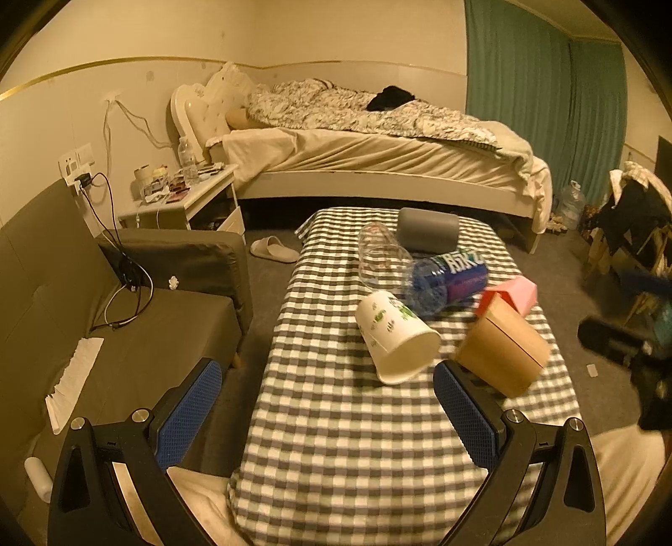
the point at (279, 76) depth value: 194.3 centimetres
the point at (188, 334) depth estimate: 55.5 centimetres
distance the point at (219, 219) to the point at (188, 334): 80.2 centimetres
camera-to-point at (371, 253) distance: 41.8 centimetres
